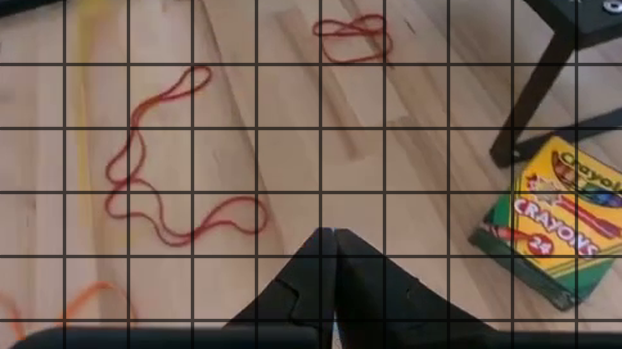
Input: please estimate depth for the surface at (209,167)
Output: Its depth is about 0.341 m.
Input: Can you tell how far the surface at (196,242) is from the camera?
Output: Depth: 0.308 m.
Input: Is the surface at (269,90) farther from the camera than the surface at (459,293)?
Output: Yes
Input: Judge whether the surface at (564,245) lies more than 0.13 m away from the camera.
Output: Yes
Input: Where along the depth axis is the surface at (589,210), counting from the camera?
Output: Around 0.272 m.
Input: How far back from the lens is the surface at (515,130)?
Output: That's 0.283 m.
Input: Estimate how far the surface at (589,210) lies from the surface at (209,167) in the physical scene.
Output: 0.273 m
